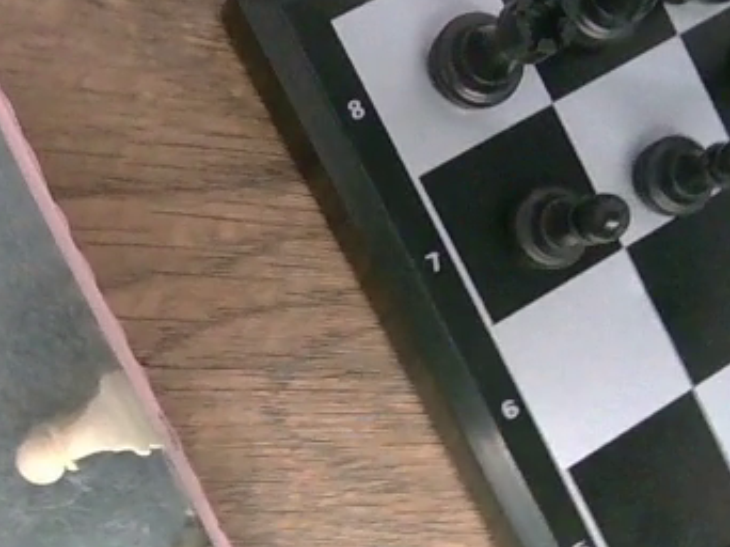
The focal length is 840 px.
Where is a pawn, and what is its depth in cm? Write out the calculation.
Pixel: (84, 432)
Endpoints: (17, 469), (141, 407)
Apparent span = √((141 − 17)² + (469 − 407)²) = 139 px
Actual span ≈ 2.5 cm
Distance from the camera = focal length × actual span / apparent span = 840 × 2.5 / 139 = 15.1 cm
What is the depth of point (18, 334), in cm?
15.6
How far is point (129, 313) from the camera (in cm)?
16.3
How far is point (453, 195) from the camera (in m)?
0.157
